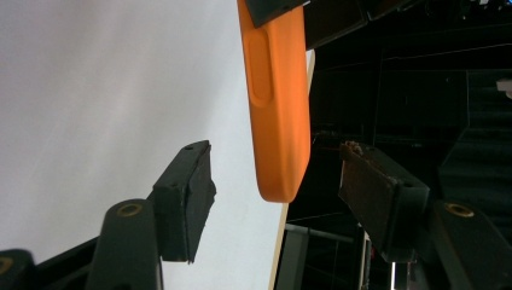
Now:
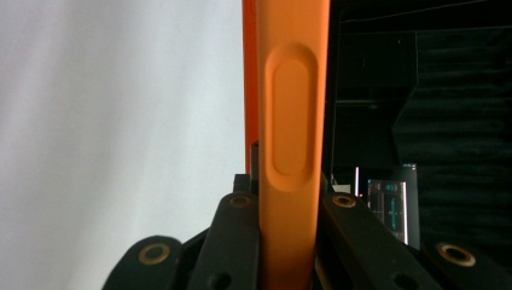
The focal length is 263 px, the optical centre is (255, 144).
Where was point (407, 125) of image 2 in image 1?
[457, 167]
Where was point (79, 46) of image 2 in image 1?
[114, 112]
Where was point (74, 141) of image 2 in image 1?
[99, 197]
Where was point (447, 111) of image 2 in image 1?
[507, 155]
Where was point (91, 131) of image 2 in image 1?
[116, 186]
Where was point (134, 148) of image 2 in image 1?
hidden
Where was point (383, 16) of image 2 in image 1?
[429, 54]
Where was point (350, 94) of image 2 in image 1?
[392, 131]
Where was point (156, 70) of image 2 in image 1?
[184, 125]
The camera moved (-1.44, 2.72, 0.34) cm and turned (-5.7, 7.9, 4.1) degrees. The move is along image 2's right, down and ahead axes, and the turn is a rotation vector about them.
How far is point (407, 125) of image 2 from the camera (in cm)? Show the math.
Match in image 1: (457, 167)
Lens distortion: small
Without the rotation = (457, 167) rotated by (5.7, -7.9, -4.1) degrees = (405, 128)
Shift in y = 128 - 125 = 3 px, too small to triangulate
Depth by eye ≈ 200.5 cm
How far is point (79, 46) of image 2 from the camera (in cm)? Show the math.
Match in image 1: (114, 112)
Lens distortion: small
Without the rotation = (114, 112) rotated by (5.7, -7.9, -4.1) degrees = (57, 94)
Shift in y = 94 - 46 = 48 px
Pixels from centre = 94 - 144 = -50 px
Depth = (focal length · move down - pixels from centre · move ahead) / shift = (263 · 2.72 - (-50) · 0.34) / 48 = (715.36 - (-17)) / 48 = 732.36 / 48 = 15.3 cm
